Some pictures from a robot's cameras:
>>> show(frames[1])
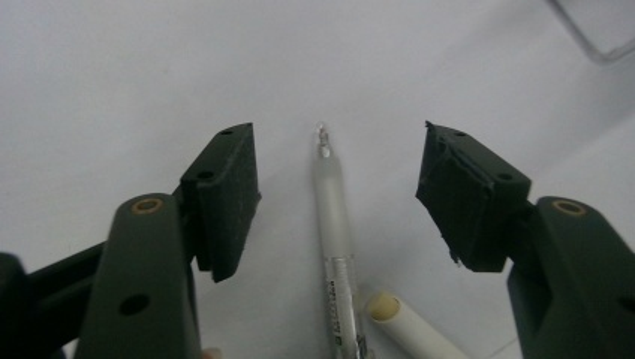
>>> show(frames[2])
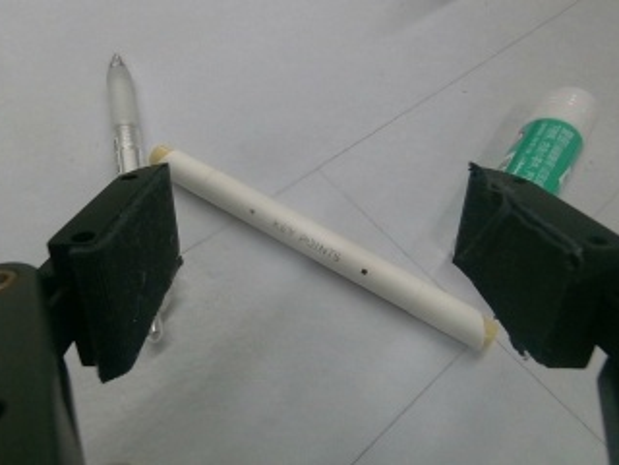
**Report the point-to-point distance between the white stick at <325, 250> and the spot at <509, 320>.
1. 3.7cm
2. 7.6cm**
2

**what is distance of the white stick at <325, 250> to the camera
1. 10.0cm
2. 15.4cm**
2

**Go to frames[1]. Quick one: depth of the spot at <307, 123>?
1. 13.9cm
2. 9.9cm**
1

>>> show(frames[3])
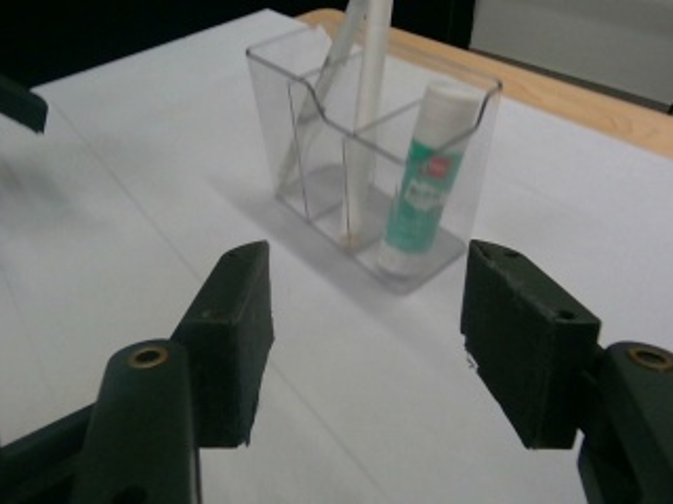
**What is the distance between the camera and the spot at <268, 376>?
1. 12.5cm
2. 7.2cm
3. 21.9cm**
3

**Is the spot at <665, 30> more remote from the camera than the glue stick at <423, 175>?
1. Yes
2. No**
1

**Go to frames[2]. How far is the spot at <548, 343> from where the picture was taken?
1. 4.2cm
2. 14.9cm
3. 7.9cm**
3

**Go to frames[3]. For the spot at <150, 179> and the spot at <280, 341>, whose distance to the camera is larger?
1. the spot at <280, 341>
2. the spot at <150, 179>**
2

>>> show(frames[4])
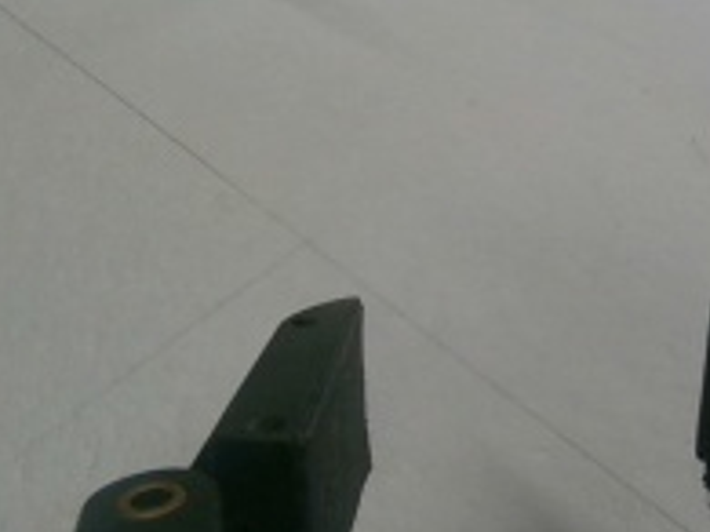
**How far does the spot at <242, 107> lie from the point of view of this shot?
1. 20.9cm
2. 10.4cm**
1

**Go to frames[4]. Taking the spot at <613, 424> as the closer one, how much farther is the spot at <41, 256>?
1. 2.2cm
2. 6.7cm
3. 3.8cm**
3

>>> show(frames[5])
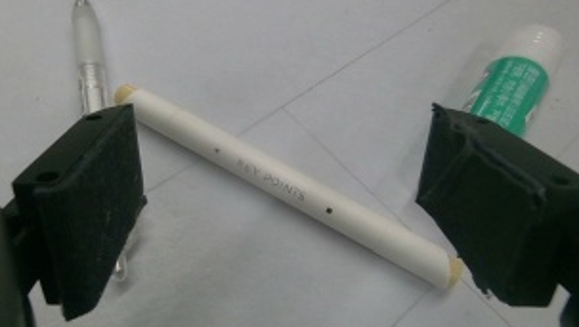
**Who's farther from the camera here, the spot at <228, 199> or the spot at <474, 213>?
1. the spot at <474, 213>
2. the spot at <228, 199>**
2

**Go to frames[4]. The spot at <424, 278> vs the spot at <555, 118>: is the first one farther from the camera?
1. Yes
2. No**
2

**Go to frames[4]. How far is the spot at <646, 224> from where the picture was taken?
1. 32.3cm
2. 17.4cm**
2

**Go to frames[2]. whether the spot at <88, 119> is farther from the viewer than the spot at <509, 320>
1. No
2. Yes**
2

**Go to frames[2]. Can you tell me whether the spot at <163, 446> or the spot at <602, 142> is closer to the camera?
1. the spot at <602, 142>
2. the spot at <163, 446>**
2

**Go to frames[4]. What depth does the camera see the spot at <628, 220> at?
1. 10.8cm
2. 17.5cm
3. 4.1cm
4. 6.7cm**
2

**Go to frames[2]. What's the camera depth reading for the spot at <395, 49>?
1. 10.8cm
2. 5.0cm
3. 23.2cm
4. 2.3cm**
3

